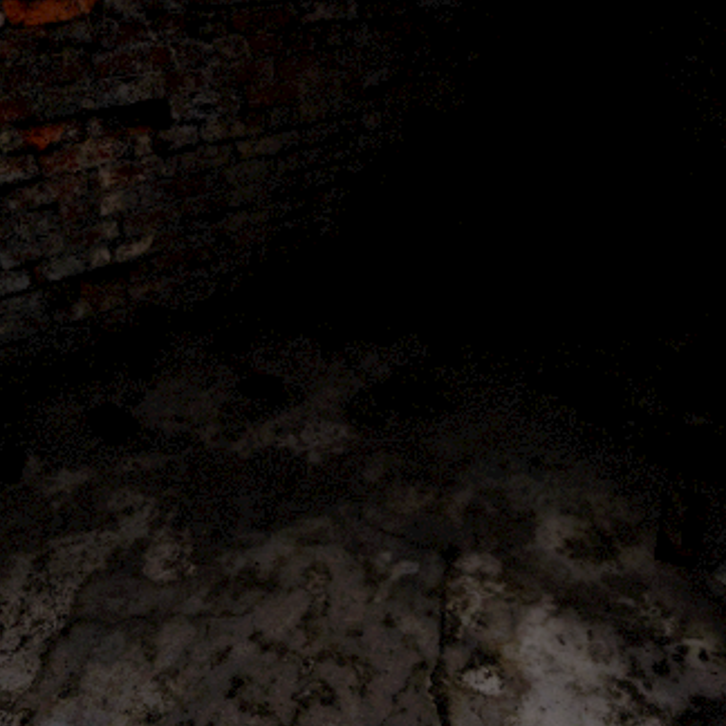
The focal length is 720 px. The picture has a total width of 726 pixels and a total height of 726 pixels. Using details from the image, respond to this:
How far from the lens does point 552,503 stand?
2.43 m

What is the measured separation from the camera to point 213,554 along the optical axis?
2.25 meters

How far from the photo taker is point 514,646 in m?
1.95

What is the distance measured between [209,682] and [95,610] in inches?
17.2

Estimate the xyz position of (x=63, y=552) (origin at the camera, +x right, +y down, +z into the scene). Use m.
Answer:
(-0.93, 0.61, 2.26)

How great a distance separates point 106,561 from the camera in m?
2.23

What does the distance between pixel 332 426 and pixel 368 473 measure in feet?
0.97

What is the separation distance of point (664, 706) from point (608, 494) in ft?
2.71

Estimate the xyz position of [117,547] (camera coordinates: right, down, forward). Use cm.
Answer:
(-77, 60, 228)

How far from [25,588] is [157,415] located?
2.78 feet

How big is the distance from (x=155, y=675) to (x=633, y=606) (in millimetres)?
1409

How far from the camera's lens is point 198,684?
73.7 inches

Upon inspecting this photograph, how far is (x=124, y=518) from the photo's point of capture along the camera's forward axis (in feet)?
7.81

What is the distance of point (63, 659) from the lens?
194 centimetres

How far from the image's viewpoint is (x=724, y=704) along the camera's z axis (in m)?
1.79

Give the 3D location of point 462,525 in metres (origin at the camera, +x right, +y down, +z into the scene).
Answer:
(0.34, 0.56, 2.35)

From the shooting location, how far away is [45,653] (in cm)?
196

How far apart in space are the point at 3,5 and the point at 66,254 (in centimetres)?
83
